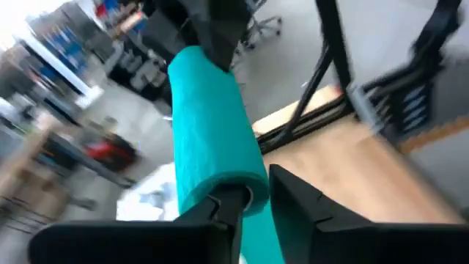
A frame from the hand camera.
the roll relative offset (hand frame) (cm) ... 2.0 to the left, 1.8 up and 0.2 back
